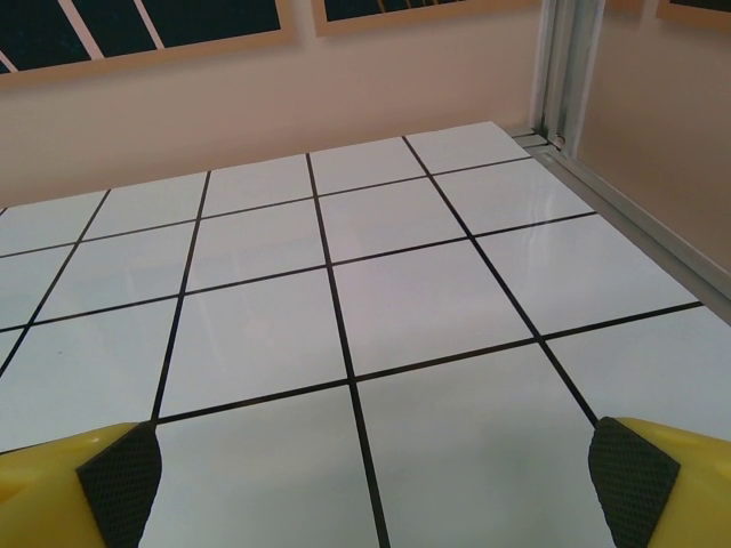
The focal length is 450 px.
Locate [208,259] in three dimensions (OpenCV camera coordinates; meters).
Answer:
(-0.114, -0.014, 0.329)

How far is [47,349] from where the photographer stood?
0.892ft

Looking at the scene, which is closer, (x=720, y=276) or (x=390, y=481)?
(x=390, y=481)

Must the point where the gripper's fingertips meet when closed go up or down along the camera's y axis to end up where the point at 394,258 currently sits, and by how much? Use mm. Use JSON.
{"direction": "up", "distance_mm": 48}

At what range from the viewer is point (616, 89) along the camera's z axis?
0.40 m

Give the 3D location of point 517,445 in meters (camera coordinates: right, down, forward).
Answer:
(0.066, 0.072, 0.192)

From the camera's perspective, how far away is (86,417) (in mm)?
229

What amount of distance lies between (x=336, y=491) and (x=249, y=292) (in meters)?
0.15

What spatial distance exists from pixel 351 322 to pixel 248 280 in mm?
86

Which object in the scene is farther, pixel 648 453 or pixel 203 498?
pixel 203 498

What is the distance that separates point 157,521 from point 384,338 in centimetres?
13.4

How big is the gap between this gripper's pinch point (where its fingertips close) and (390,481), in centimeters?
10.6

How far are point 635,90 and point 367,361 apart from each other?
0.33m

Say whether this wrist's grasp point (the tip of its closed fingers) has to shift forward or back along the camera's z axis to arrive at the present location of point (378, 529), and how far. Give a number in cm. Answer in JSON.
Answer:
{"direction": "forward", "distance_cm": 7.9}

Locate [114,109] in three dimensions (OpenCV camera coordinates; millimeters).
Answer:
(-236, -160, 421)

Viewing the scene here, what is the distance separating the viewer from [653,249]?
29.0 cm

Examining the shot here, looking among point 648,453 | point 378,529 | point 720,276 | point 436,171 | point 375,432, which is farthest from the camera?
point 436,171

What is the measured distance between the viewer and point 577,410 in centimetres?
20.2

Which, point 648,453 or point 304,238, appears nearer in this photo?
point 648,453

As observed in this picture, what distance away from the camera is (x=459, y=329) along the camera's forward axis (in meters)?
0.25

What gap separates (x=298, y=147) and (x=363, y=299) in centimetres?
25.5

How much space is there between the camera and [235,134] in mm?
454

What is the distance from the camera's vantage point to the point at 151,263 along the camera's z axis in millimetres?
335

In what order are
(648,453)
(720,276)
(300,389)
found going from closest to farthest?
(648,453)
(300,389)
(720,276)

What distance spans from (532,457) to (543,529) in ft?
0.09

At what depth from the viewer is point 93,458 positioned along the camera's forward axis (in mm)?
74

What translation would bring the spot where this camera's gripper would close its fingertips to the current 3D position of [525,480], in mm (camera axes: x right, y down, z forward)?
(63, 47, 88)
